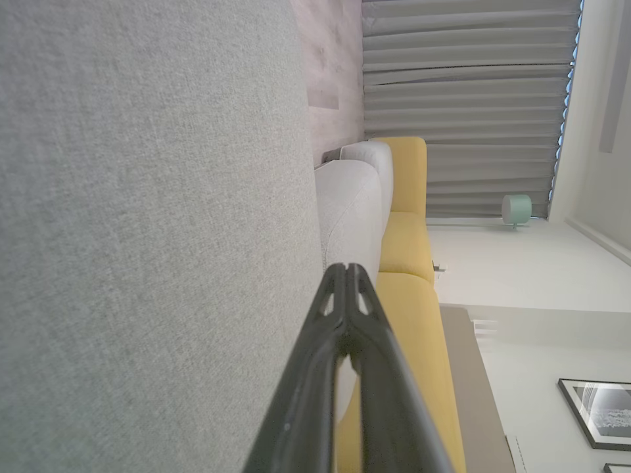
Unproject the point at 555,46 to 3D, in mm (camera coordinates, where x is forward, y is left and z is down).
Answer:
(2796, -2222, -1777)

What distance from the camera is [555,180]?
10.278 ft

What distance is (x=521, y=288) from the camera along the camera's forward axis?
202.5cm

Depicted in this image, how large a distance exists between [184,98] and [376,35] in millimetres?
3610

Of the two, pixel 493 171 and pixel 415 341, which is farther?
pixel 493 171

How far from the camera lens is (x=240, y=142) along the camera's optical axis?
215 millimetres

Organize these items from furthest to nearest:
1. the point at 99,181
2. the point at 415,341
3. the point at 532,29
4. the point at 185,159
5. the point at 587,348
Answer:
the point at 532,29 > the point at 587,348 > the point at 415,341 > the point at 185,159 > the point at 99,181

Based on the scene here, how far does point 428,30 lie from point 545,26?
3.493 ft

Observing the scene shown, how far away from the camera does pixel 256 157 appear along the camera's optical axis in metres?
0.236

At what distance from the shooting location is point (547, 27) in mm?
2765

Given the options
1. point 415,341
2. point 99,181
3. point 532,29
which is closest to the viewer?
point 99,181

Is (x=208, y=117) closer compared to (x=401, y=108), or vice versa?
(x=208, y=117)

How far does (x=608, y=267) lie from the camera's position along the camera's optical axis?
2.191 metres

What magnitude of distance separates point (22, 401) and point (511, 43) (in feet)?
12.691

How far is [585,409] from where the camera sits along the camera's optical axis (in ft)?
4.480

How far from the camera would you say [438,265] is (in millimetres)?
2454

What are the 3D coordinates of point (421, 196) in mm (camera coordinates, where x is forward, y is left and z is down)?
(2824, -948, -356)

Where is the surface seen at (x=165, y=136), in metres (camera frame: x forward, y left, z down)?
(0.152, 0.067, -0.045)

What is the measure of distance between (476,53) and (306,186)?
3.508m

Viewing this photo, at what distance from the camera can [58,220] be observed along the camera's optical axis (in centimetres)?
10.8

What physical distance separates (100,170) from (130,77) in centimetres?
4.1

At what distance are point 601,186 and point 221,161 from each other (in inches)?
148.79

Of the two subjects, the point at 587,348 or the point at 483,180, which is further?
the point at 483,180
